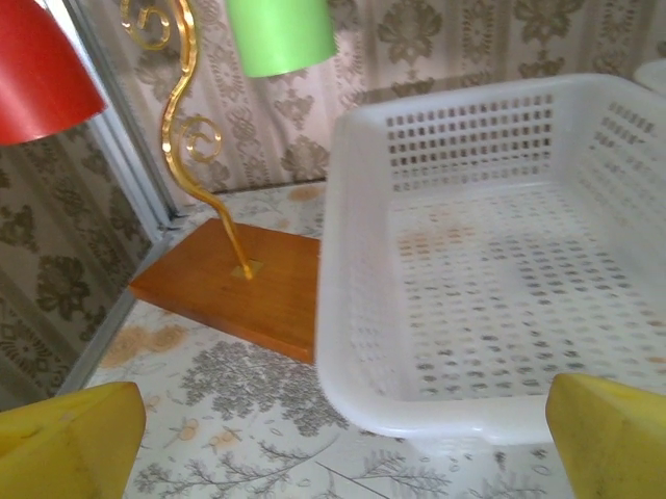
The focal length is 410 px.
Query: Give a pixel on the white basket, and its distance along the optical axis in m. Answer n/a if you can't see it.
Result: (354,312), 0.217 metres
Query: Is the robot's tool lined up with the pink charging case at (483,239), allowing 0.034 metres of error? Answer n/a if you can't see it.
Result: n/a
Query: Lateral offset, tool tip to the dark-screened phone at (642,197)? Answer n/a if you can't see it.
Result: n/a
